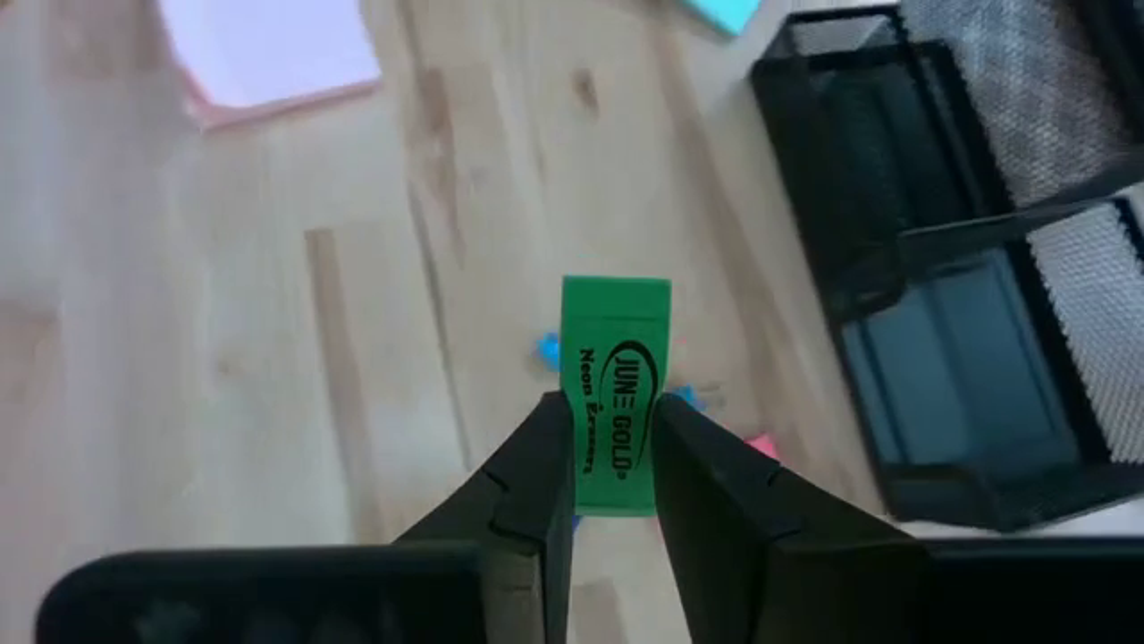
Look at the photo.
narrower than 3 centimeters, the green eraser? (yes/no)
yes

What's the physical length of the green eraser in centimetres?
4

